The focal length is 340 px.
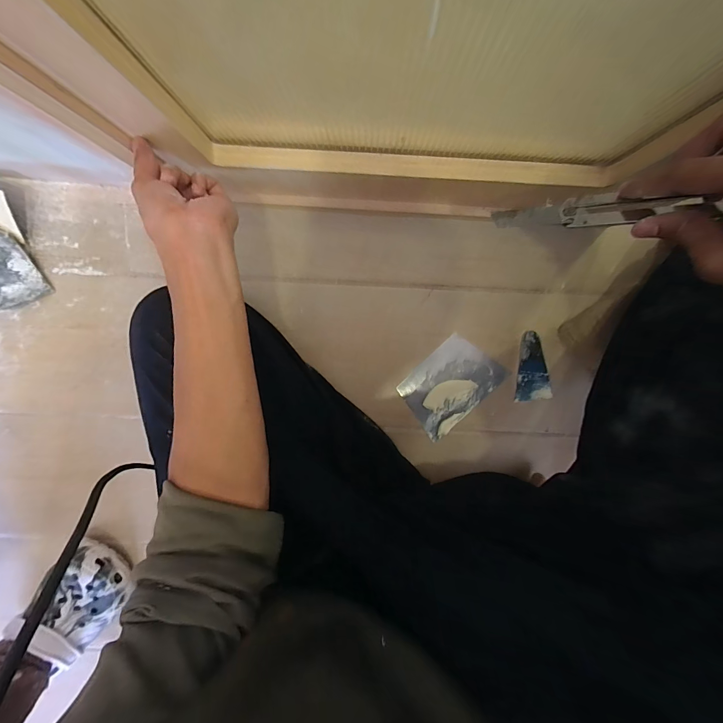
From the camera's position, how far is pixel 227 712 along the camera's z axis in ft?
0.65

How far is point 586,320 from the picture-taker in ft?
1.43

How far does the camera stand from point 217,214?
0.27m

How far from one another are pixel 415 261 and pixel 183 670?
1.436ft

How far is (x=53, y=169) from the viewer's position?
1.352 ft

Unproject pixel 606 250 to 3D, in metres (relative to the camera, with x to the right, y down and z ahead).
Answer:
(0.319, -0.144, 0.444)

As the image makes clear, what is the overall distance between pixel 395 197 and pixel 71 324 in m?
0.47

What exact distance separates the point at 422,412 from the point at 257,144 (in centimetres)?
37.1

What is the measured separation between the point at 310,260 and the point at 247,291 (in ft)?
0.32

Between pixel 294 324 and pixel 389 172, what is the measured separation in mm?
222

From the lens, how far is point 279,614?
0.27m

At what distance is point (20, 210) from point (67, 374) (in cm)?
21.8

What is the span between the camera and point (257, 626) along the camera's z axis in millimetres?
246

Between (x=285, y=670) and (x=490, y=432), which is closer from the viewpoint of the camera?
(x=285, y=670)

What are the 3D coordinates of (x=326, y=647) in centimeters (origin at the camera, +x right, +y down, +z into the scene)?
(-2.8, 23.3, 26.9)

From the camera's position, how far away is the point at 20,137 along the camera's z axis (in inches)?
13.42

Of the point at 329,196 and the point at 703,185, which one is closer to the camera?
the point at 703,185

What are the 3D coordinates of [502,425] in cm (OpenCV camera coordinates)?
(20.3, 9.2, 48.4)

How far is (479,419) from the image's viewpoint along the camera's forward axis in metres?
0.48

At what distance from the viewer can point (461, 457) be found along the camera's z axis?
19.34 inches

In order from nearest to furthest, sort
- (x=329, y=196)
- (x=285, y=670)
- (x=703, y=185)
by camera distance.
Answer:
(x=703, y=185), (x=285, y=670), (x=329, y=196)

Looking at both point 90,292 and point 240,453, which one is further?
point 90,292

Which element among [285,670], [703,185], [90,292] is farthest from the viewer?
[90,292]
